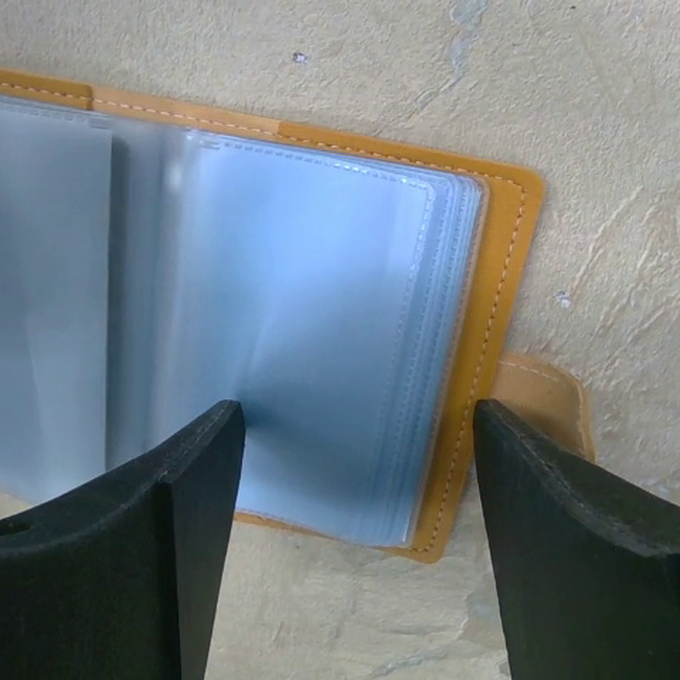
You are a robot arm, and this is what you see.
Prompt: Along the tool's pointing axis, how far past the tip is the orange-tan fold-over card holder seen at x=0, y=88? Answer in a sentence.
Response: The approach depth from the fingertips to the orange-tan fold-over card holder seen at x=0, y=88 is about 0.050 metres.

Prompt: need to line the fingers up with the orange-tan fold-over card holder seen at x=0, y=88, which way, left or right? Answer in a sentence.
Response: To bring the tool in line with the orange-tan fold-over card holder seen at x=0, y=88, nudge it left.

